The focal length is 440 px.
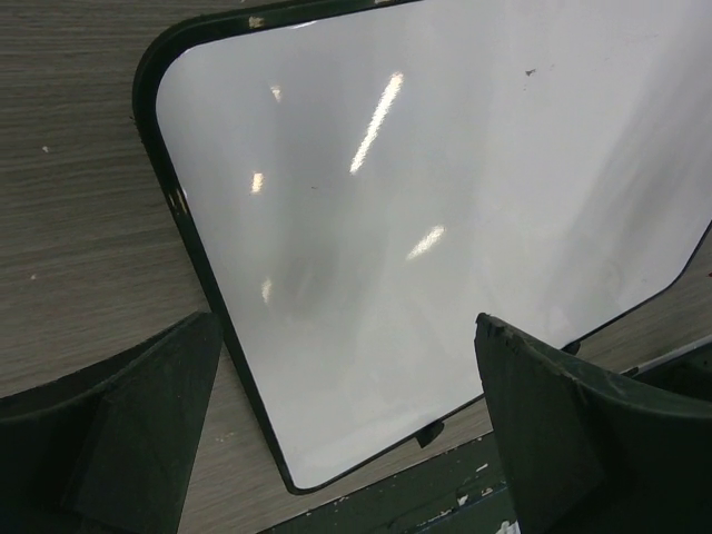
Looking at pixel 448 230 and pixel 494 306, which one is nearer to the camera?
pixel 448 230

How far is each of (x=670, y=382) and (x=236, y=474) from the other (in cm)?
48.4

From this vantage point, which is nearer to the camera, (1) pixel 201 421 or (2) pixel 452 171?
(1) pixel 201 421

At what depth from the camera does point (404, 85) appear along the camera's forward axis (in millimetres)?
158

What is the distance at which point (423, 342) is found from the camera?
26.7cm

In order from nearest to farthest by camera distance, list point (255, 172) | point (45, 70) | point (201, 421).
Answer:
point (201, 421)
point (255, 172)
point (45, 70)

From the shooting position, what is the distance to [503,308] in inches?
11.45

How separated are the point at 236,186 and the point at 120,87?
0.163m

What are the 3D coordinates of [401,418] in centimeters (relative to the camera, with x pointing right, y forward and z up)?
(3.2, 31.4, -10.8)

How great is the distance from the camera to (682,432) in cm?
5.5

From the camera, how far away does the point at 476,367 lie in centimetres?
32.5

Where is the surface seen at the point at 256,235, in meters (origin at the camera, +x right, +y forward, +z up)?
(-0.038, 0.166, 0.013)

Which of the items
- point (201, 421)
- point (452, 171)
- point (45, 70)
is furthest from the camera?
point (45, 70)

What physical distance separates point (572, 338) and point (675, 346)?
231 mm

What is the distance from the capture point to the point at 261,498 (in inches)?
12.71

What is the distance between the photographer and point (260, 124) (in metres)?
0.142

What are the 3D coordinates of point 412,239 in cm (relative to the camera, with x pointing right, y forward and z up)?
(2.6, 20.8, 1.4)

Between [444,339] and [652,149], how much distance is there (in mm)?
182

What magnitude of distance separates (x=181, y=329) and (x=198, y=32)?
0.271 ft

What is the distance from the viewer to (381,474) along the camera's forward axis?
0.363m

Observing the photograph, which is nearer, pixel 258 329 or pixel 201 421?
pixel 201 421

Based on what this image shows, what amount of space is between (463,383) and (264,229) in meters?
0.223

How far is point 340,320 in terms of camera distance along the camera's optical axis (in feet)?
0.716
